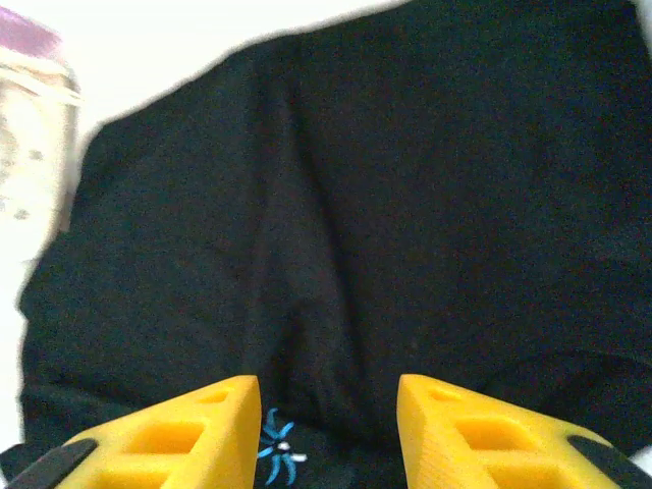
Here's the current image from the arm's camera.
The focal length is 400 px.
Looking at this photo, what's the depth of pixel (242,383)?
85 mm

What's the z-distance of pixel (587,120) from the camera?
196 mm

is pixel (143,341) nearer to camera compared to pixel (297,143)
No

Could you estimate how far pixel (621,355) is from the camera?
178 mm

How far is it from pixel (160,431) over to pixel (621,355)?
196 mm

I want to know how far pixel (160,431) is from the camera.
71 mm

